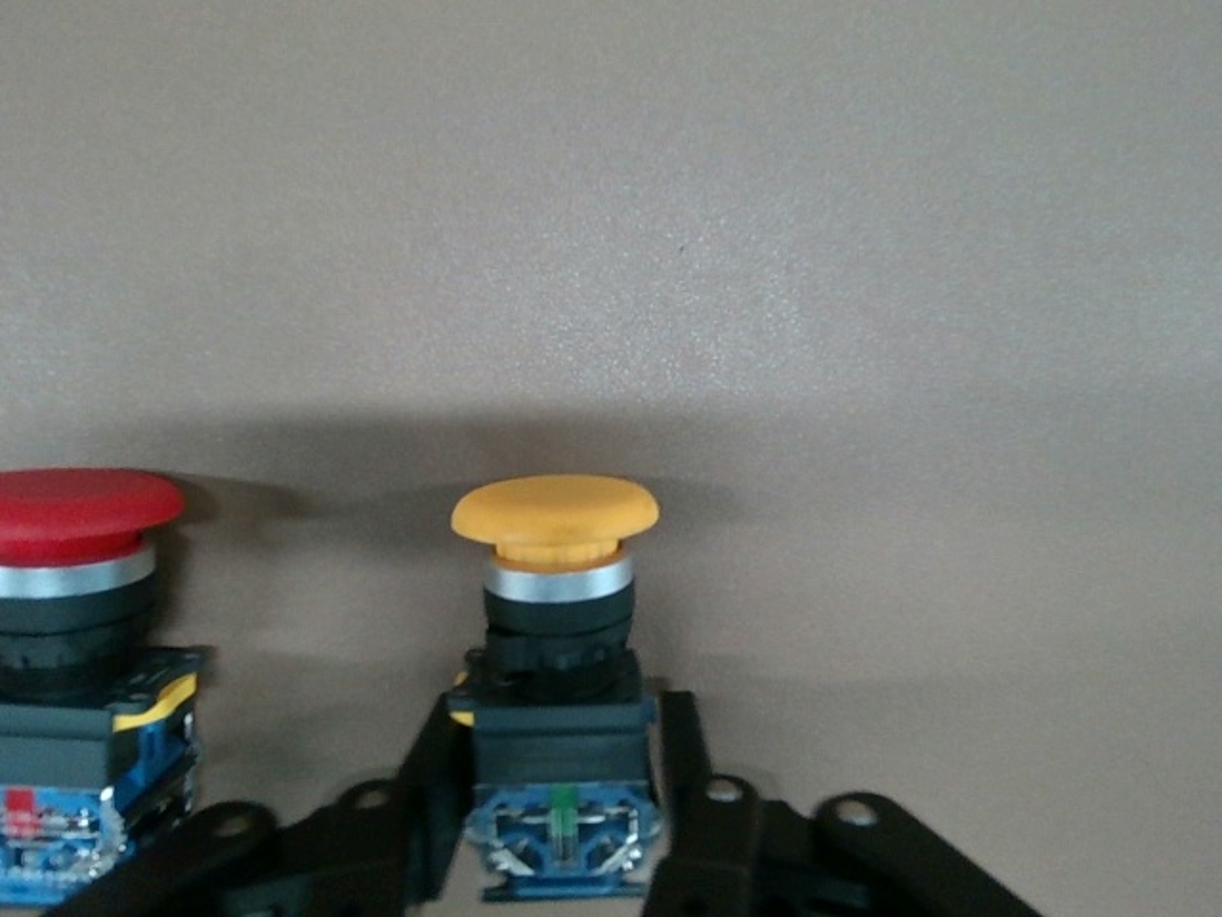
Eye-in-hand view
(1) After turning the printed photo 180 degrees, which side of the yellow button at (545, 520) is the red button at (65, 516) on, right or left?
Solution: right
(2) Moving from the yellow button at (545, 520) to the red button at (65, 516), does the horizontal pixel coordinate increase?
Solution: no
